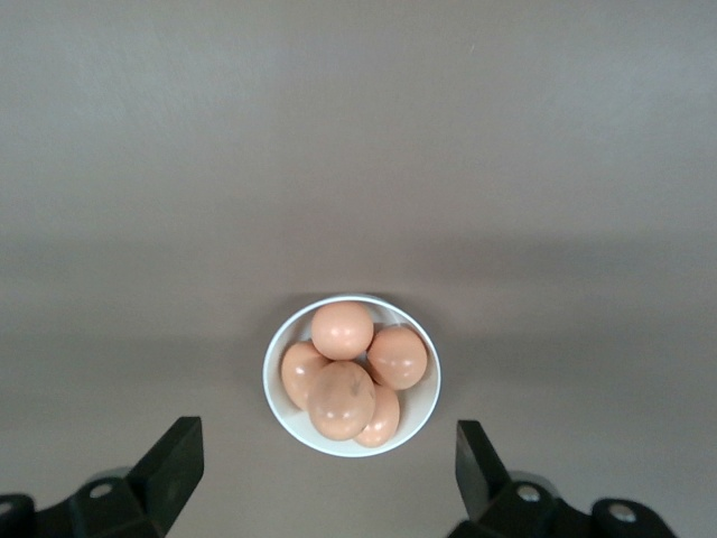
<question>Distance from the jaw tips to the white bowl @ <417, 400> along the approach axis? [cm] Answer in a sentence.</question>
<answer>The approach depth from the fingertips to the white bowl @ <417, 400> is about 13.6 centimetres.</answer>
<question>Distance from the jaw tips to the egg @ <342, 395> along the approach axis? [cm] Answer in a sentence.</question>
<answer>The approach depth from the fingertips to the egg @ <342, 395> is about 8.7 centimetres.</answer>
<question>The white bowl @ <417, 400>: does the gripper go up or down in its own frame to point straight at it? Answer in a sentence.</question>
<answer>For pointing at the white bowl @ <417, 400>, the required vertical shift in the gripper's own frame is down.</answer>
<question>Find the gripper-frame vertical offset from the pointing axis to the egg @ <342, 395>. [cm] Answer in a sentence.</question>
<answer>The up/down move of the end effector in its own frame that lines it up with the egg @ <342, 395> is 2.3 centimetres down.</answer>
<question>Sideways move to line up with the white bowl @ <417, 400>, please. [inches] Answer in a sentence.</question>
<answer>The lateral shift required before the jaws line up with the white bowl @ <417, 400> is 2.0 inches right.</answer>
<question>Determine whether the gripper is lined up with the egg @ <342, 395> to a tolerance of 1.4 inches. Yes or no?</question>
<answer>yes</answer>
